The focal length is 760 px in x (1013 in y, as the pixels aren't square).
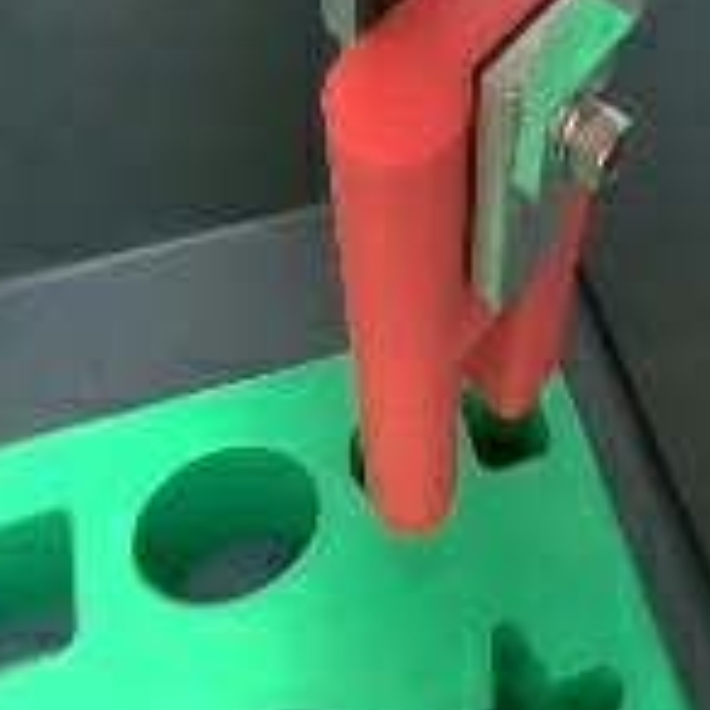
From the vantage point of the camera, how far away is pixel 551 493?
0.775ft

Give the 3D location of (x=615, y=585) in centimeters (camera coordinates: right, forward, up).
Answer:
(7.8, 22.3, -5.2)

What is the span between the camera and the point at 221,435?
24.7cm

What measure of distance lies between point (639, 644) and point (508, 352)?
3.48 inches

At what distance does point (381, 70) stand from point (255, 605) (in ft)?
0.457

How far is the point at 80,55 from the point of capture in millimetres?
299

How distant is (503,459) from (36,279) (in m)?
0.208

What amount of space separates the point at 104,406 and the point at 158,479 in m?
0.080

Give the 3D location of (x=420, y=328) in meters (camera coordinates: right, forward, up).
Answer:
(0.012, 0.135, 0.004)

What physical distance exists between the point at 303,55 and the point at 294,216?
0.057 metres

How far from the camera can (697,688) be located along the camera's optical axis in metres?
0.257

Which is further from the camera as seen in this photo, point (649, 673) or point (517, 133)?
point (649, 673)

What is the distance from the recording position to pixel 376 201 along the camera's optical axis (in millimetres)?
117

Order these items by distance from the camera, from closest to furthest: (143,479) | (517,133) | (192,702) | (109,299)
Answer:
(517,133)
(192,702)
(143,479)
(109,299)

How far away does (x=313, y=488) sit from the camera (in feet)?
0.796

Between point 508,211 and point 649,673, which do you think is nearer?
point 508,211

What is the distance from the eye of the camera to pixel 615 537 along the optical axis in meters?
0.230

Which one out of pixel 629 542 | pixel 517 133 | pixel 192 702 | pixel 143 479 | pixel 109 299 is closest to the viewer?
pixel 517 133

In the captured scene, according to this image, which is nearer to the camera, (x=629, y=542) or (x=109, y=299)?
(x=629, y=542)

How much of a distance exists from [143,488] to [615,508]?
0.571 ft

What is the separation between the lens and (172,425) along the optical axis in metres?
0.248

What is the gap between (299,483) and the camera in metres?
0.251

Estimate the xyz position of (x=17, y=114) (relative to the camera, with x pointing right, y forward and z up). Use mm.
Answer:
(-131, 304, 70)
